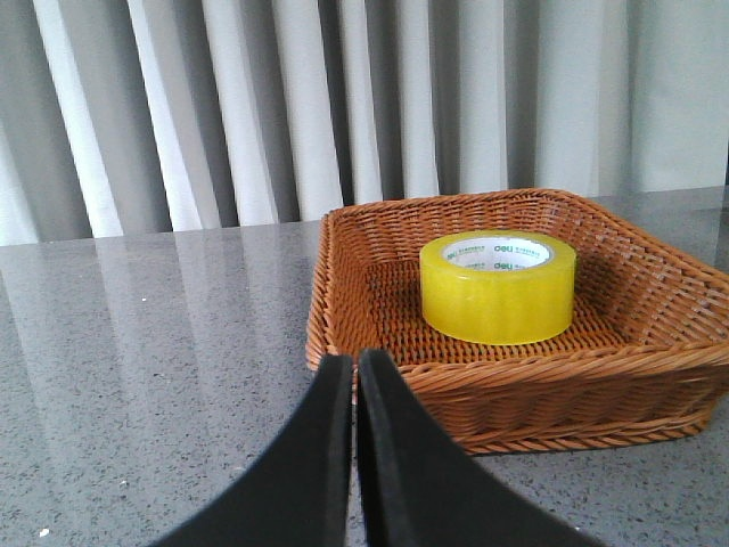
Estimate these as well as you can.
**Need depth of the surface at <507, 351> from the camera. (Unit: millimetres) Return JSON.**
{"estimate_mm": 383}

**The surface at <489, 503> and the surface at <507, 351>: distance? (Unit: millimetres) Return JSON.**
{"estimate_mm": 331}

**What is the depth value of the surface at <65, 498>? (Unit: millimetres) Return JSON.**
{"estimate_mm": 291}

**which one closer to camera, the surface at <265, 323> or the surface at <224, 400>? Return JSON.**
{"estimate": "surface at <224, 400>"}

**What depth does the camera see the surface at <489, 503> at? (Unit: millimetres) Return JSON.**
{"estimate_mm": 65}

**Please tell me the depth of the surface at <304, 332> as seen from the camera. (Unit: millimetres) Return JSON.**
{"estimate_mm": 450}

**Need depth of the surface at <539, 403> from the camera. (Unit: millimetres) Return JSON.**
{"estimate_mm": 277}

